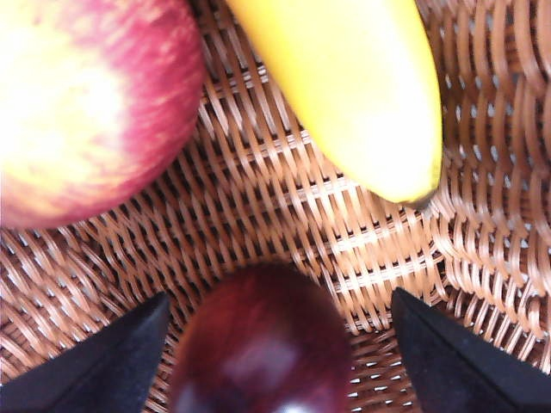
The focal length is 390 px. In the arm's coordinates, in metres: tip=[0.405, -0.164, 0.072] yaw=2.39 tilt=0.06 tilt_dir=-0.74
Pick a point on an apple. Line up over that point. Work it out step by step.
Apple: pixel (86, 104)
Spot straight below the gripper: (290, 243)
Offset right in the image ~ -0.040 m
Offset up in the image ~ 0.062 m
Image right, in the arm's axes = (cos(yaw), sin(yaw)) = (cos(2.39), sin(2.39)) = (-0.731, 0.683)
Image up, in the arm's axes = (-sin(yaw), cos(yaw)) = (-0.683, -0.731)
Move = offset right * image right + offset up * image up = -0.040 * (-0.731, 0.683) + 0.062 * (-0.683, -0.731) = (-0.013, -0.073) m
Target = tip + move = (0.405, -0.164) + (-0.013, -0.073) = (0.392, -0.237) m
Distance to move = sqrt((-0.013)**2 + (-0.073)**2) = 0.074 m
Already lined up (within 0.02 m)? 0.074 >= 0.02, so no
